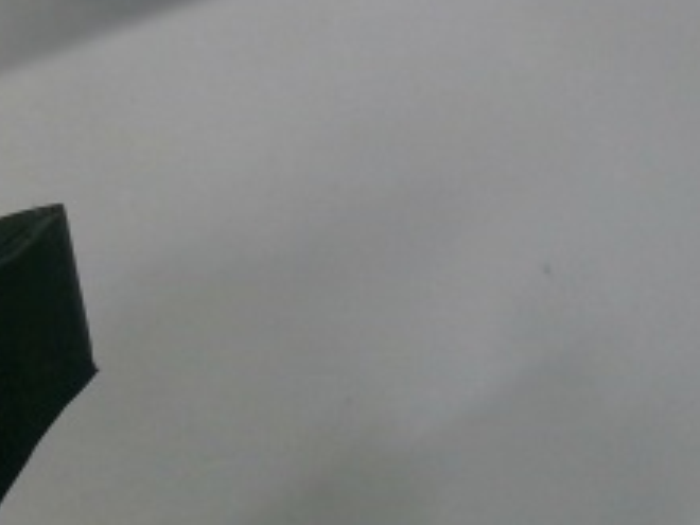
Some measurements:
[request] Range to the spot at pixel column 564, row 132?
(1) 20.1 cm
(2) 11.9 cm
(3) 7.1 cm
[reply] (1)
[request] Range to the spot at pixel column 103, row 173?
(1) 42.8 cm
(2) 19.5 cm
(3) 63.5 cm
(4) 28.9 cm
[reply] (2)
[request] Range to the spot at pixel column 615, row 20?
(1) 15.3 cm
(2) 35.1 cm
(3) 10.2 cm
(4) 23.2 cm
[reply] (4)
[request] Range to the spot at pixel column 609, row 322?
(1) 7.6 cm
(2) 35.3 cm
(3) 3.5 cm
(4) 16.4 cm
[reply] (4)
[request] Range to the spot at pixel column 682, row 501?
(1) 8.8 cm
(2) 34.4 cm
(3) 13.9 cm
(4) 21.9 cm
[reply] (3)
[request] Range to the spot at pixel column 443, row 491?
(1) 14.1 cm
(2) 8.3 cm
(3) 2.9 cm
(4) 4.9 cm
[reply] (1)
